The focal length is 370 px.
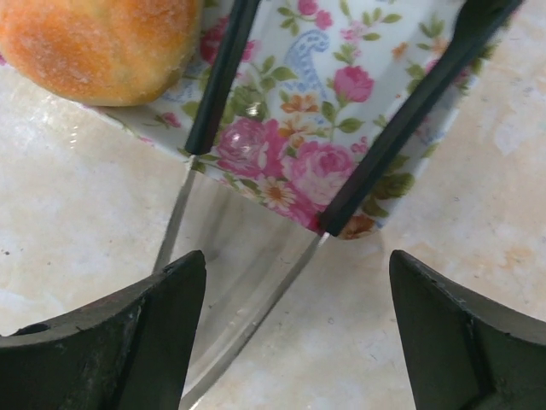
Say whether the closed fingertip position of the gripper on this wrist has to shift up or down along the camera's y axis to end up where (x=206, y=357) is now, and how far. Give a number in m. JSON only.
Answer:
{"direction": "down", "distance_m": 0.046}

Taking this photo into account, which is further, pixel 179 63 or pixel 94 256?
pixel 94 256

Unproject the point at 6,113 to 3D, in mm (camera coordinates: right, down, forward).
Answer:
(-100, -35, 148)

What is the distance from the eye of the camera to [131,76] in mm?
115

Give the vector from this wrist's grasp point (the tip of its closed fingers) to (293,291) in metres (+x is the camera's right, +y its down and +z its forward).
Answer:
(-0.001, 0.016, 0.012)

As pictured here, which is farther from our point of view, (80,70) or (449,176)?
(449,176)

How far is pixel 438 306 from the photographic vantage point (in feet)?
0.31

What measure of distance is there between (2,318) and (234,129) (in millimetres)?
124

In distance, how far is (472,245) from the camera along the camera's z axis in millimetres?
157

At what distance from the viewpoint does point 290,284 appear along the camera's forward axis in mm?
160

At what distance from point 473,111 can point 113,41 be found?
0.445 ft

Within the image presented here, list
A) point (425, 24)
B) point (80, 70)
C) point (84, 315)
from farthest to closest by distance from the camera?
point (425, 24), point (80, 70), point (84, 315)

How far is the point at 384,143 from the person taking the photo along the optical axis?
14.4 cm

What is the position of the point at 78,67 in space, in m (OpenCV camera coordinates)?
(-0.055, -0.039, 0.111)

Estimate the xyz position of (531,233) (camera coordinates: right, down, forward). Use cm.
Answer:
(11.8, 1.3, 15.7)

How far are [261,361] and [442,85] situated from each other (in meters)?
0.14

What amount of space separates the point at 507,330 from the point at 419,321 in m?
0.04

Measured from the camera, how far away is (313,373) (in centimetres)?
16.7

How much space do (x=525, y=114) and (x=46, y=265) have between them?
21.0cm

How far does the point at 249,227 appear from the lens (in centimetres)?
15.5

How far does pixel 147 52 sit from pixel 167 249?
78 millimetres

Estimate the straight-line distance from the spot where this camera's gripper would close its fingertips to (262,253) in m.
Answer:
0.02

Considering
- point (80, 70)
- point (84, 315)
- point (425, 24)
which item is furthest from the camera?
point (425, 24)

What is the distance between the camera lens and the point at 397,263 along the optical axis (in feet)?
0.45

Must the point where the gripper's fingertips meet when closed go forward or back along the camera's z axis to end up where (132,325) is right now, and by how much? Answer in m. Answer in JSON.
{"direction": "back", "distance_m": 0.061}

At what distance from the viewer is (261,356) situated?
165 mm

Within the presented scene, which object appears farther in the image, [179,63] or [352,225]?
[352,225]
